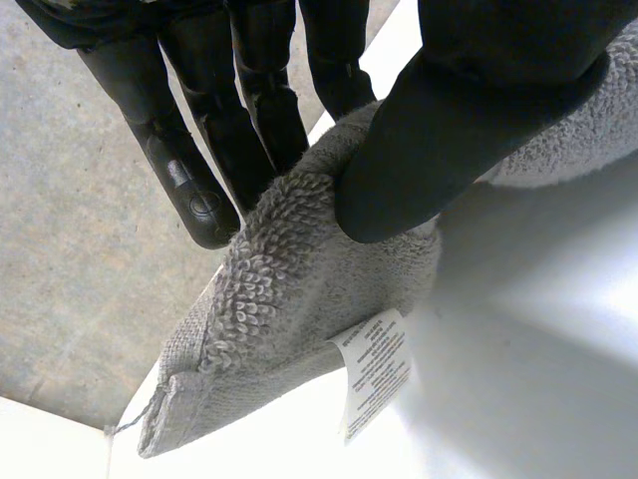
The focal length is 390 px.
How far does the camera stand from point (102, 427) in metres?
0.66

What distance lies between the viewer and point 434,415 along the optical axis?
0.22m

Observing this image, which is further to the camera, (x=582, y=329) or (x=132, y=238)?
(x=132, y=238)

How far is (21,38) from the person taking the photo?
543 millimetres

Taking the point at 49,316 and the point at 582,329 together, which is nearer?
the point at 582,329

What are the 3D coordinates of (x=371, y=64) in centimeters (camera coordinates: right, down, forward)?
(9.0, -31.2, 68.2)

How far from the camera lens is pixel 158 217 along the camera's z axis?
649mm

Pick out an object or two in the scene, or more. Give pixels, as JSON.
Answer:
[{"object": "white care label", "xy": [378, 368]}]

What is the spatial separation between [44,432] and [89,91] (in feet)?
1.67

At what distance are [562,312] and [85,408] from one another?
72.6cm

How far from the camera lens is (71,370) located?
0.63m

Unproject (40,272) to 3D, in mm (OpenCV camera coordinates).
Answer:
(-427, 46, 592)

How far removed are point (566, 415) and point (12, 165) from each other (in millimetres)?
701

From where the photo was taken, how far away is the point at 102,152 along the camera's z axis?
603mm

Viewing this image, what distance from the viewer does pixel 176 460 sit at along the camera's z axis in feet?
1.39

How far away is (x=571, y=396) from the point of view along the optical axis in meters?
0.17

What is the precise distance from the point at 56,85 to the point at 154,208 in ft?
0.72
